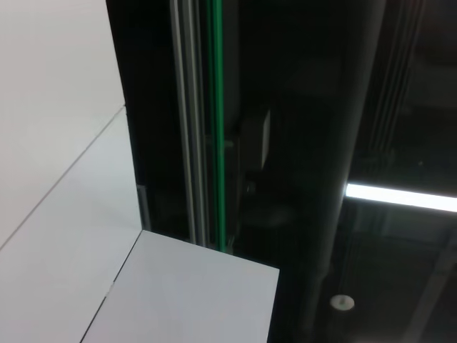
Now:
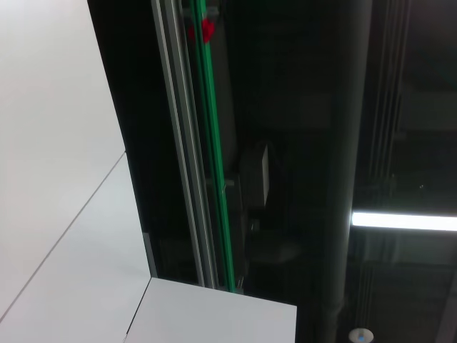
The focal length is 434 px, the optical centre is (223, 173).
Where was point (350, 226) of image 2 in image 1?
[343, 197]
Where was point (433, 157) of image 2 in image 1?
[434, 136]
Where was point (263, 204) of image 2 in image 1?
[261, 167]
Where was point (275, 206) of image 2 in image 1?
[272, 170]
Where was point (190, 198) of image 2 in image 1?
[188, 155]
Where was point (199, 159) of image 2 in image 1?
[200, 117]
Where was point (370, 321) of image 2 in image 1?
[352, 289]
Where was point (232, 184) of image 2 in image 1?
[231, 145]
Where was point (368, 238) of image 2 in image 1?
[360, 210]
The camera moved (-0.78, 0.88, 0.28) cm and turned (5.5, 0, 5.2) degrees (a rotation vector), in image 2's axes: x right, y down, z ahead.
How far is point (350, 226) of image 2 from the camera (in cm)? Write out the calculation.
In image 1: (343, 197)
Lens distortion: small
With the camera's turn undone = (343, 197) rotated by (-5.5, 0, -5.2) degrees = (348, 228)
Parallax in x = 348 - 350 = -2 px, too small to triangulate
Depth by eye ≈ 266.2 cm
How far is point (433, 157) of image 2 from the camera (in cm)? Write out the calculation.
In image 1: (434, 136)
Lens distortion: small
With the camera's turn undone = (434, 136) rotated by (-5.5, 0, -5.2) degrees = (430, 159)
Parallax in x = 430 - 433 = -3 px, too small to triangulate
Depth by eye ≈ 237.0 cm
